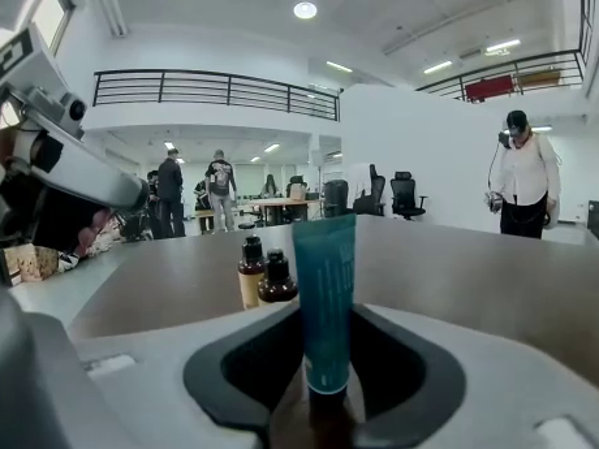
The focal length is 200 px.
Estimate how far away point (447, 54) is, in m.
5.501
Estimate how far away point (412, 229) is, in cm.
55.6
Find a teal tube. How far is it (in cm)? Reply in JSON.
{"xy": [324, 294], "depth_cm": 9.0}
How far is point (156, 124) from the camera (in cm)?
303.6
